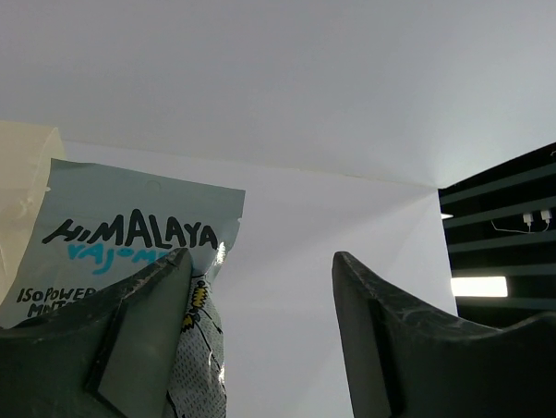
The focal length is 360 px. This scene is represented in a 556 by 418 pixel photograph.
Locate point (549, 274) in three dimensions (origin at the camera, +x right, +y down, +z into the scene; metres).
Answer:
(1.223, 0.293, 1.625)

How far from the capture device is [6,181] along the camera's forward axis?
0.156m

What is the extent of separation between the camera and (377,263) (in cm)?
68.5

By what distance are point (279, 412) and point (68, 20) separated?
0.579m

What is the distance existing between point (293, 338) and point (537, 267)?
1594 millimetres

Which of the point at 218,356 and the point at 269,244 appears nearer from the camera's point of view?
the point at 218,356

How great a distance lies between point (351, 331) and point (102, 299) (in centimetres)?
7.0

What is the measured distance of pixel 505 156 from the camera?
2.125 ft

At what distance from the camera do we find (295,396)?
0.575m

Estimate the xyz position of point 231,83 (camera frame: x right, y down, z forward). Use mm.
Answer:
(-56, -151, 440)

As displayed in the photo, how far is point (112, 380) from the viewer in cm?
7.8

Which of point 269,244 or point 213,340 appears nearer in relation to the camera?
point 213,340

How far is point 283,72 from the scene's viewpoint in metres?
0.421

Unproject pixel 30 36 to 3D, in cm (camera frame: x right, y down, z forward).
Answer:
(-24.2, -16.8, 34.9)

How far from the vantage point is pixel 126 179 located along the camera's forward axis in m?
0.149

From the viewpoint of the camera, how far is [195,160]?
626 millimetres

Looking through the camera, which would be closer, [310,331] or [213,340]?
[213,340]

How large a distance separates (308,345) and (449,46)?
1.552 feet

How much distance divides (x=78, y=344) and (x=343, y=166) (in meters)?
0.643

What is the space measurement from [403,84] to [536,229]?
1724 mm

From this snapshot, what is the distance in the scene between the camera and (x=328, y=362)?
0.606 m

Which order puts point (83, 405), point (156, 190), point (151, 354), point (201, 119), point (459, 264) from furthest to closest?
point (459, 264)
point (201, 119)
point (156, 190)
point (151, 354)
point (83, 405)

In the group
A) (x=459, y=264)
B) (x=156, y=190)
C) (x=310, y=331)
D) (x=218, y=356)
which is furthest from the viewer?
(x=459, y=264)
